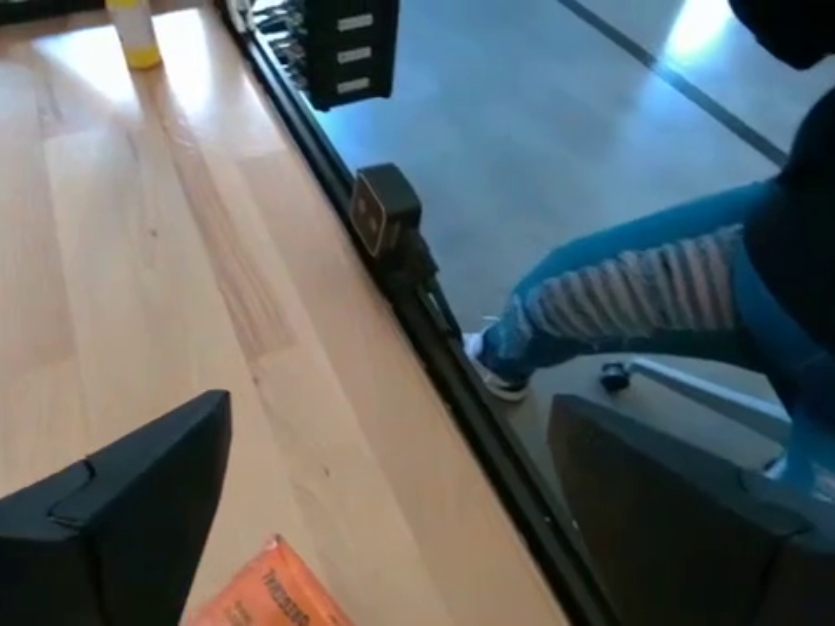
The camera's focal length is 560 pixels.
fingertip distance (the orange packet) (millimetres) = 77
